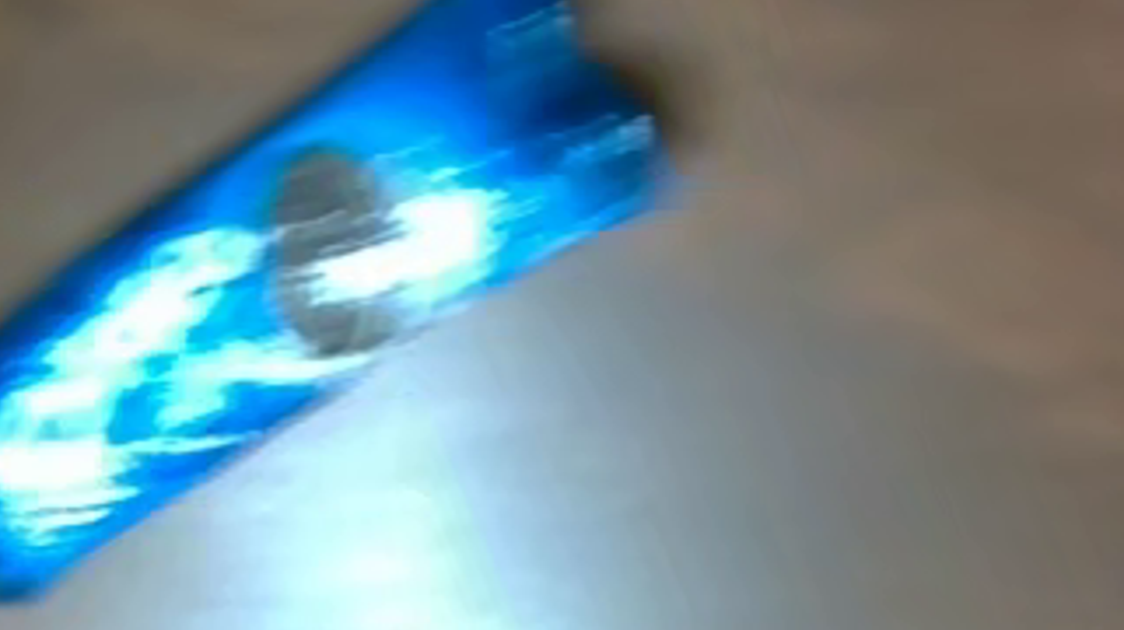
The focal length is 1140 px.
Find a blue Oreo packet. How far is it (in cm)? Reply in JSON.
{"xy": [467, 152], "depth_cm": 22.5}
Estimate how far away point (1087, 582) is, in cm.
23.8
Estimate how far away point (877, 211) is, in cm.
22.8
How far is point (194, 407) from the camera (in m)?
0.26
